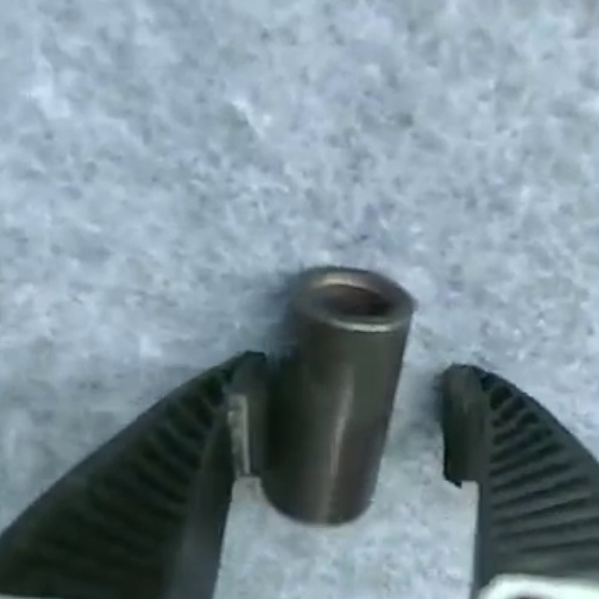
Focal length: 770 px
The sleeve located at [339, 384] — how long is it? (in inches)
It comes to about 1.5 in.

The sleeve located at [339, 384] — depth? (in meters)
Roughly 0.101 m.

